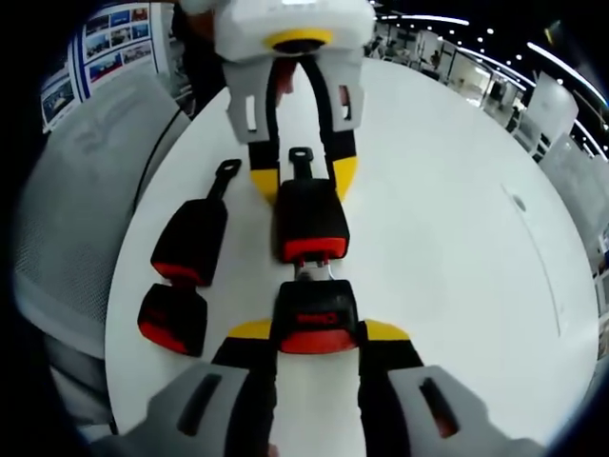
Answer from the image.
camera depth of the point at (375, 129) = 29 cm.
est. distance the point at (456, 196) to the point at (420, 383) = 24 cm.
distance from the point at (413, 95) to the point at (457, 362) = 67 cm.
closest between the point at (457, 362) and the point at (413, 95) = The point at (457, 362).
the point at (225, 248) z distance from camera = 16 cm.
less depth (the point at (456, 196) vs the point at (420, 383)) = The point at (420, 383).
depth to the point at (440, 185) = 22 cm.
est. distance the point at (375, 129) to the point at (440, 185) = 14 cm.
